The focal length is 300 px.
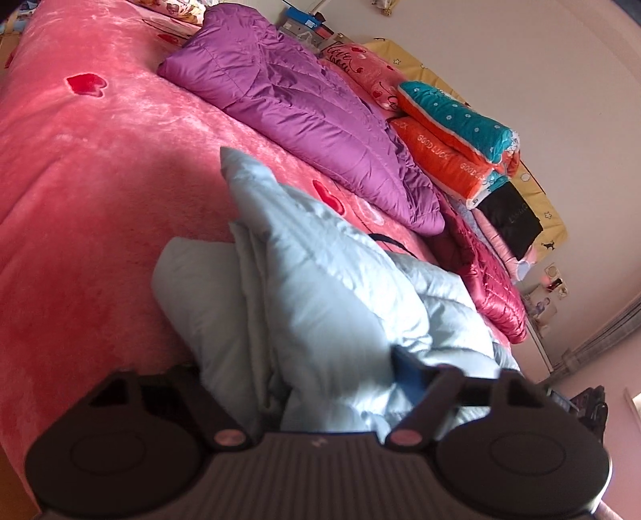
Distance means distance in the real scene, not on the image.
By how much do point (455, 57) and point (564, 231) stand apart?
1309 mm

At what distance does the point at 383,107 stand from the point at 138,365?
1.555 metres

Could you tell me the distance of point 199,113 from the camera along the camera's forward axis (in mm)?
238

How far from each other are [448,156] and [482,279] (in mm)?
919

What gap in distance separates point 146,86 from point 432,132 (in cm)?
132.8

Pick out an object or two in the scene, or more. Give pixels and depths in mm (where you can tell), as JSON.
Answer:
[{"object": "pale blue padded jacket", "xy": [321, 288]}, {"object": "pink plush bedspread", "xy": [100, 192], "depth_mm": 124}, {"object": "purple quilted coat", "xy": [304, 116], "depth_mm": 301}]

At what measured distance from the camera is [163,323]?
0.120 metres

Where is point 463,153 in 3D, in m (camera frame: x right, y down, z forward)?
(0.658, -0.575, 1.146)

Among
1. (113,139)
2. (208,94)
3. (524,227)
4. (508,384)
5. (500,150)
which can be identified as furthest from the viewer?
(524,227)

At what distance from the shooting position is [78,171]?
0.386ft

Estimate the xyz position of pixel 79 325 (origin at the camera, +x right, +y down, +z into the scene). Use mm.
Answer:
(-95, 18, 91)

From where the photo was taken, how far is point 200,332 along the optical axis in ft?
0.341

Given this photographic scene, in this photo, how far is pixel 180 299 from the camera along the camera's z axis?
0.358 ft

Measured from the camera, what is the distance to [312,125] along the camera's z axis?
1.012 ft

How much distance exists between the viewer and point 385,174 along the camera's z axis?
38.6 cm

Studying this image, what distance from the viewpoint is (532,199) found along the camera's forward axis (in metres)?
1.346

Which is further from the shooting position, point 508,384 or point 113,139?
point 113,139

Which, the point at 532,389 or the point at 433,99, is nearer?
the point at 532,389
